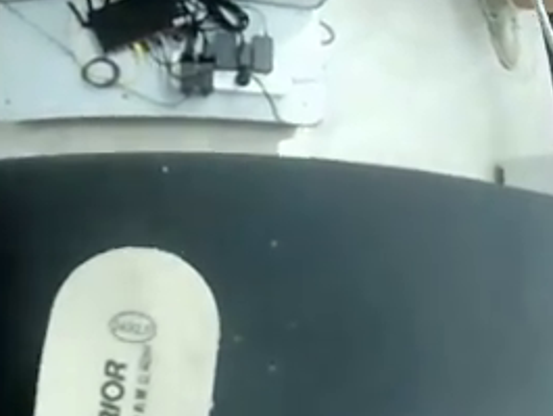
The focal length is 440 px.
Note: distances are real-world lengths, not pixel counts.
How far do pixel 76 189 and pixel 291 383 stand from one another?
227mm

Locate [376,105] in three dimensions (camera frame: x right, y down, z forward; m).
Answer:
(0.285, -0.289, 1.193)

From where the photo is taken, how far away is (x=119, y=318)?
0.488 ft

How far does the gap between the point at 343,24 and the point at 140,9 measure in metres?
0.564

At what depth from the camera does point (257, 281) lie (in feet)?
1.089

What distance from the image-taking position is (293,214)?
34.2cm

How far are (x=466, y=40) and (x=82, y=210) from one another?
141.9 cm

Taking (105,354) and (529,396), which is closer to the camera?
(105,354)

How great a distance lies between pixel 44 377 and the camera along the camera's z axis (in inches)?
5.31

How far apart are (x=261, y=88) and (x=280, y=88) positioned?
0.160 ft

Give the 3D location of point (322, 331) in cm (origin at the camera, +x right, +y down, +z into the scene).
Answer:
(3.9, 9.7, 34.5)

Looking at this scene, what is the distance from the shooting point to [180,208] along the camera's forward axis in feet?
1.047

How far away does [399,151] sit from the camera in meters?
1.202

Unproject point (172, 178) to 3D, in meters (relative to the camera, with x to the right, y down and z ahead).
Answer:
(-0.075, -0.022, 0.319)

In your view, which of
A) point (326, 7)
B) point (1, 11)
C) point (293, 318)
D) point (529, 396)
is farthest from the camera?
point (326, 7)

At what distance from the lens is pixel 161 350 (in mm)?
153

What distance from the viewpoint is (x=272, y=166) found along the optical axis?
34.0cm

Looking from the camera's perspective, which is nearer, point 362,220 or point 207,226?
point 207,226

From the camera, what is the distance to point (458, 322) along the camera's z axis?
38.3 centimetres

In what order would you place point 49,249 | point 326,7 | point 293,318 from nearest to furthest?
point 49,249
point 293,318
point 326,7

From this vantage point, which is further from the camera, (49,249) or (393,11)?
(393,11)

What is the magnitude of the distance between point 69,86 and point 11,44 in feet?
0.646

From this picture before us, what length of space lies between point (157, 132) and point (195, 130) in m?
0.089
